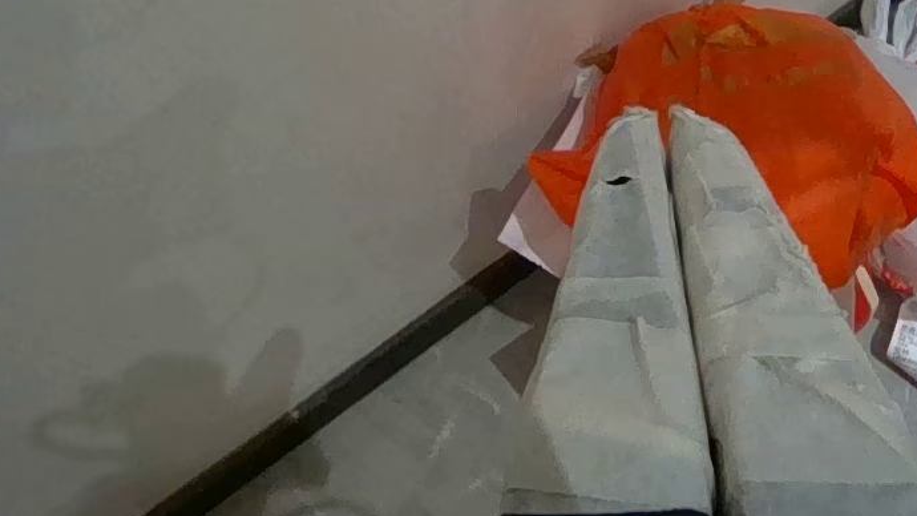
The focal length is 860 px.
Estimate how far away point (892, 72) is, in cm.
70.5
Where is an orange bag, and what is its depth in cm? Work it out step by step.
Pixel: (766, 68)
Endpoints: (645, 26), (853, 267)
Span in pixels = sqrt((853 - 645)**2 + (267 - 26)**2) = 318 px
Real span ~ 20.0 cm
Depth = focal length * real span / span in pixels = 860 * 20.0 / 318 = 54.1 cm
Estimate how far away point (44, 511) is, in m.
0.57
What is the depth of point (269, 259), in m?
0.53
